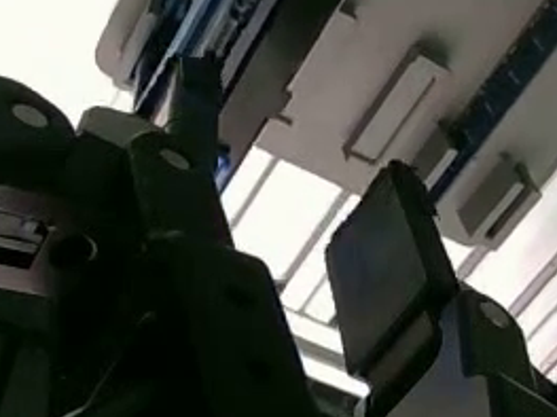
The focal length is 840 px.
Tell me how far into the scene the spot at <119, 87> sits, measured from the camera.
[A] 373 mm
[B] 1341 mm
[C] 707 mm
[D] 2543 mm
A
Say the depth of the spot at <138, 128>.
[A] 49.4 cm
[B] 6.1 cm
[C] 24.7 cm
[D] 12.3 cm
D
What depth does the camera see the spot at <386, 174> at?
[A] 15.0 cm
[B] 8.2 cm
A
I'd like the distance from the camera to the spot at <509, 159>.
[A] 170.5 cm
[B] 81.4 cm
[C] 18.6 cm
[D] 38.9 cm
D
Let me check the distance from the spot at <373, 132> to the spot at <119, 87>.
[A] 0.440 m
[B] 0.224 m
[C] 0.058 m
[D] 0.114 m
D
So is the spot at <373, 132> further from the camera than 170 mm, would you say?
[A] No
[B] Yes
B
